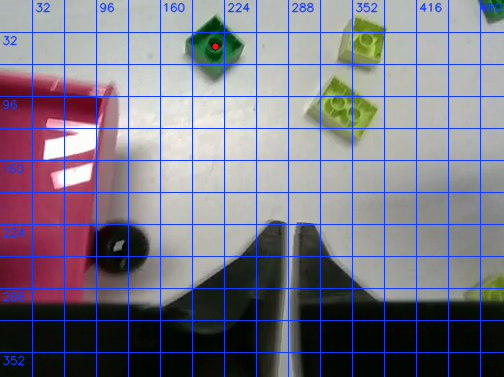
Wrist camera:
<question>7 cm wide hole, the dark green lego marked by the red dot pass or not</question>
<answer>yes</answer>
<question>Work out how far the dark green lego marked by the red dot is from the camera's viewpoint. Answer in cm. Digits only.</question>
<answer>35.4</answer>
